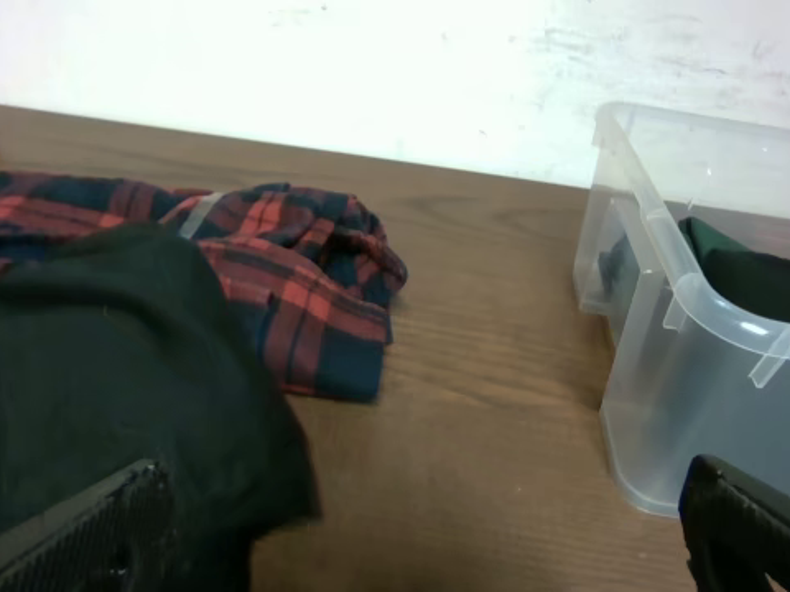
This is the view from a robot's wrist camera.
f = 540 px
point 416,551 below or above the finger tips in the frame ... below
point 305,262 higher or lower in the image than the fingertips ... higher
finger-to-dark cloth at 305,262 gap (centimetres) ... 23.3
